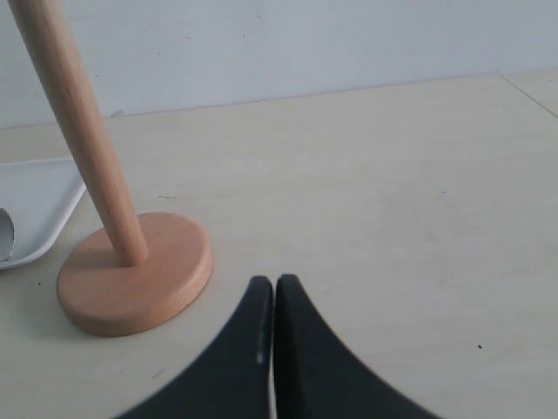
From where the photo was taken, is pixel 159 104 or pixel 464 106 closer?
pixel 464 106

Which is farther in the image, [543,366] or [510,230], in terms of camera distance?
[510,230]

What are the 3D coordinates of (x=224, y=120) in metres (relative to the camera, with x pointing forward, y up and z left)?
(0.628, 0.104, 0.078)

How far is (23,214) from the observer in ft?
1.559

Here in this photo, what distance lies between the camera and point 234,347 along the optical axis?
0.080 meters

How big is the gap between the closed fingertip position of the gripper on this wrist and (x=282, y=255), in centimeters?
26.5

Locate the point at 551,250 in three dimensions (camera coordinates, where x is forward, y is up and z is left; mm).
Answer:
(358, -48, -226)

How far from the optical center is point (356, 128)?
567 millimetres

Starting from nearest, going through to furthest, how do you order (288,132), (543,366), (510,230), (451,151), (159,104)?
(543,366)
(510,230)
(451,151)
(288,132)
(159,104)

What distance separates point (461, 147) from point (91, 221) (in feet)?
1.373

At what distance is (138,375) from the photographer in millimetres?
300

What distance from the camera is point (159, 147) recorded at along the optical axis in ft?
1.892

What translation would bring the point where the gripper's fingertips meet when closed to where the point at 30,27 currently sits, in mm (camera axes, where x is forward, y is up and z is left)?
(111, 120, 131)

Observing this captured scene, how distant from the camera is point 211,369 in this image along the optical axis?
0.072 m

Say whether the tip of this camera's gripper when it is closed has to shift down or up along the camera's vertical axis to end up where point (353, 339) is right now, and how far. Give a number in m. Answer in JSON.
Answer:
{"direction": "down", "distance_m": 0.072}

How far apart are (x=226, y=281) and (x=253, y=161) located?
0.646 feet

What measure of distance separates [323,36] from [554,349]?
18.86 inches

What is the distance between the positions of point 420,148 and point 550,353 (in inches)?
10.80

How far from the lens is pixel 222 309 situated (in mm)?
340

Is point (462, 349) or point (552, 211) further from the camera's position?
point (552, 211)

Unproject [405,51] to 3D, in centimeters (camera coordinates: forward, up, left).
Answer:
(63.4, 20.6, -18.8)

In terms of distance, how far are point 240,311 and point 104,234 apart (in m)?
0.339

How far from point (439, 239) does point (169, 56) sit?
455 millimetres

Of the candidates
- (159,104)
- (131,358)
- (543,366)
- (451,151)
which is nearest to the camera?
(543,366)

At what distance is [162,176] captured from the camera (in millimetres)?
515

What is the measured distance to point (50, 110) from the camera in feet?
2.195

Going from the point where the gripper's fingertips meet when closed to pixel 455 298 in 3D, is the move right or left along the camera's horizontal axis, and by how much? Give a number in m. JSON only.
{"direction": "right", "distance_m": 0.135}
